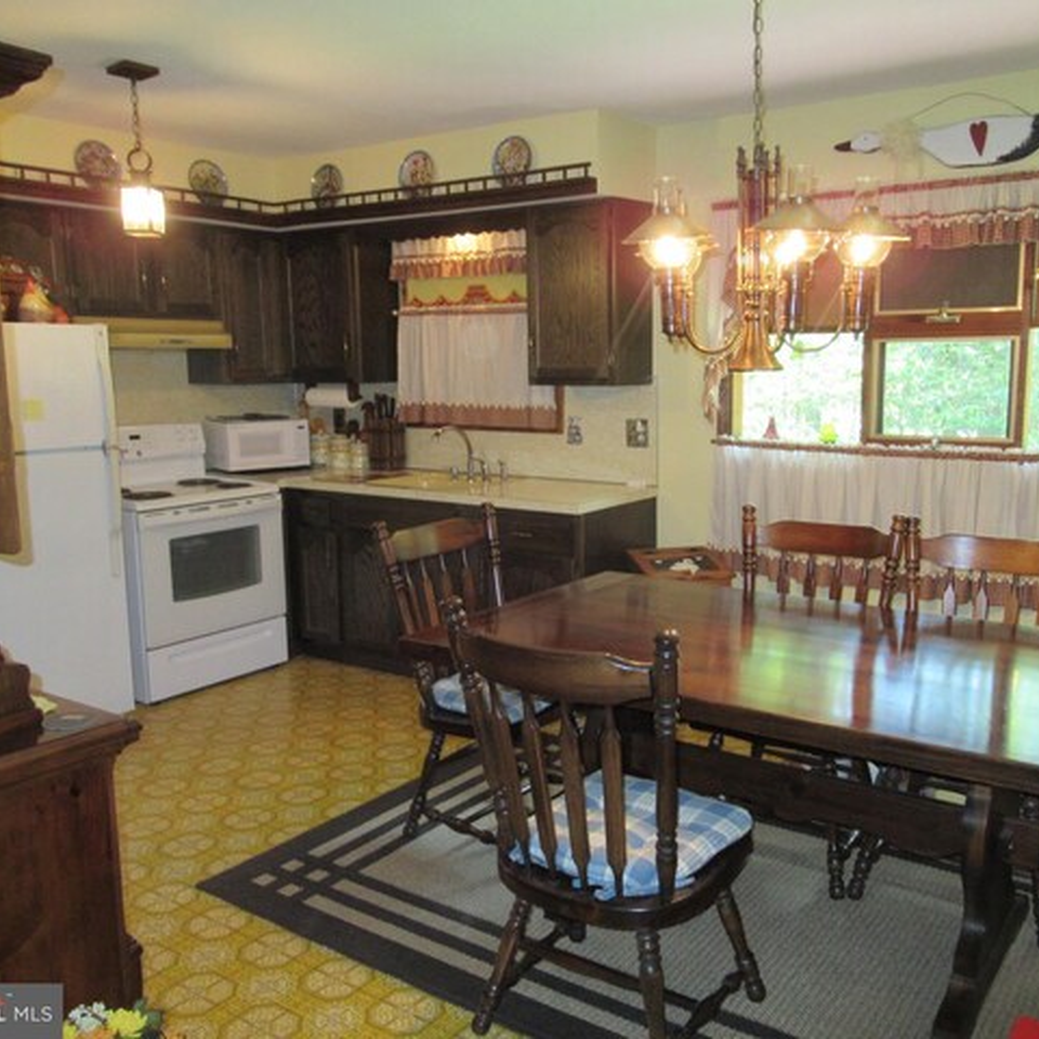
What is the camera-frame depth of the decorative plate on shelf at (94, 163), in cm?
462.5
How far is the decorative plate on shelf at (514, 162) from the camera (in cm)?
455.1
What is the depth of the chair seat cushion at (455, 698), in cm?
302.3
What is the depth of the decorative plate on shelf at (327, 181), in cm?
523.4
